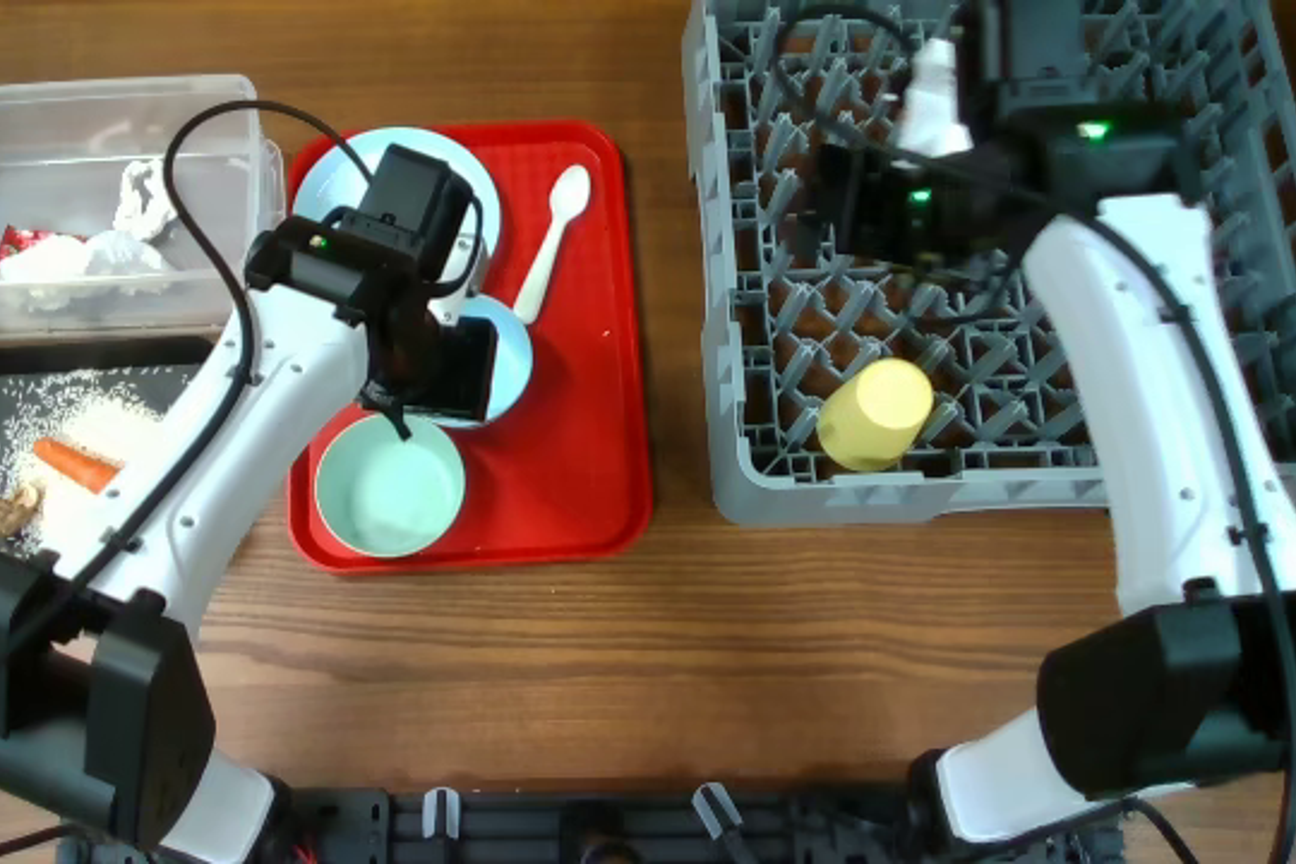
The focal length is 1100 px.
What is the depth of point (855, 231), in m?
0.66
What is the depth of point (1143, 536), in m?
0.44
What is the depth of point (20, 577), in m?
0.42
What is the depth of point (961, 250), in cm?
62.3
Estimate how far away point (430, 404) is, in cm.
71.9
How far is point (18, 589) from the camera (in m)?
0.42
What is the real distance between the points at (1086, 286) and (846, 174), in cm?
22.8
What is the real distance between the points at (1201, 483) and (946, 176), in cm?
25.4
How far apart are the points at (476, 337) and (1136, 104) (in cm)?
39.6
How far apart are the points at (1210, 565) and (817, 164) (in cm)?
34.4
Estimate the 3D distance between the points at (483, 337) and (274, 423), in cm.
24.9
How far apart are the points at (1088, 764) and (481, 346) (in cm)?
42.3
